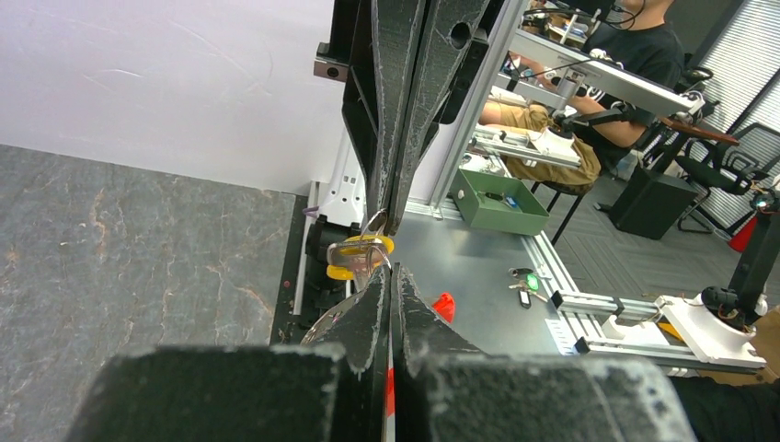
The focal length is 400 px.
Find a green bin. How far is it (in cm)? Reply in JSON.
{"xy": [486, 212], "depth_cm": 91.6}
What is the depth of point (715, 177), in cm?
333.6
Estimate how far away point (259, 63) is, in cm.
73.9
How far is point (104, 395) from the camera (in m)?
0.031
